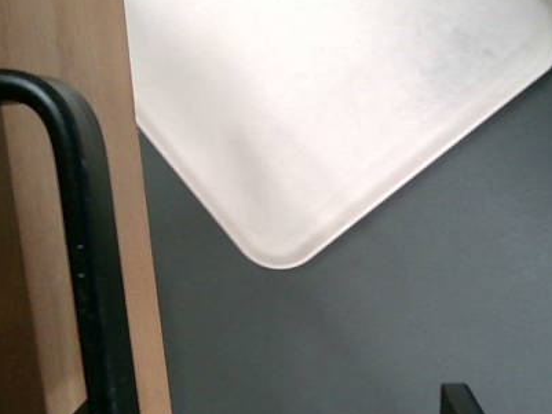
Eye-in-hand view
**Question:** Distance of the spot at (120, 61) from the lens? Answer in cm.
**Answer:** 22.9 cm

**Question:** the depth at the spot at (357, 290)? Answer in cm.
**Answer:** 38.8 cm

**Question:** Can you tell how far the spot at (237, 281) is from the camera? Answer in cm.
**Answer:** 40.4 cm

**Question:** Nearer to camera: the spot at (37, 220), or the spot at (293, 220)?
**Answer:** the spot at (37, 220)

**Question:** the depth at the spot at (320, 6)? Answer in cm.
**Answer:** 36.4 cm

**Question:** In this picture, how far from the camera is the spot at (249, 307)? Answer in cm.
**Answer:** 40.5 cm

